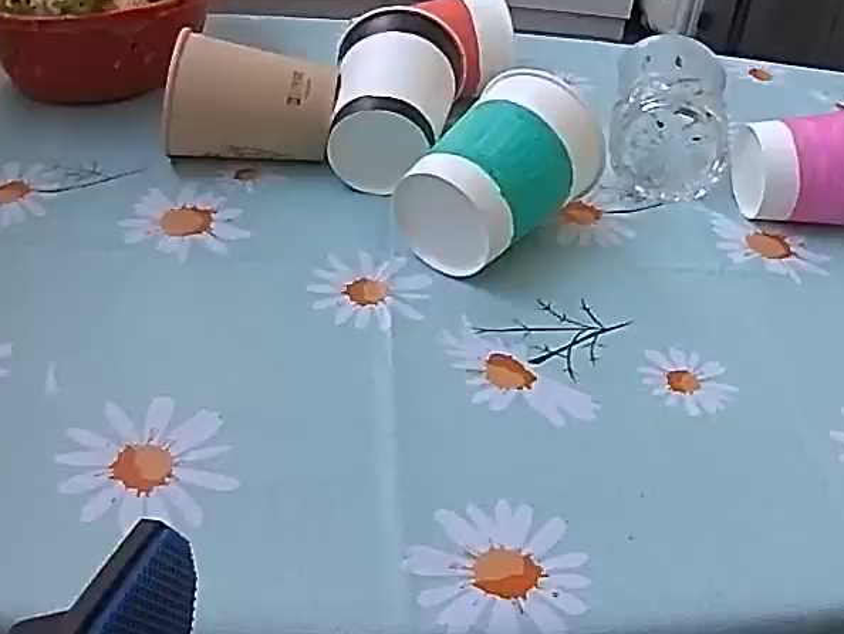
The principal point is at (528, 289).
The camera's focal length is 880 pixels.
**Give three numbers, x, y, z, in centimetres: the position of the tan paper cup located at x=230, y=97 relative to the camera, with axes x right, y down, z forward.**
-15.7, -9.7, 42.1

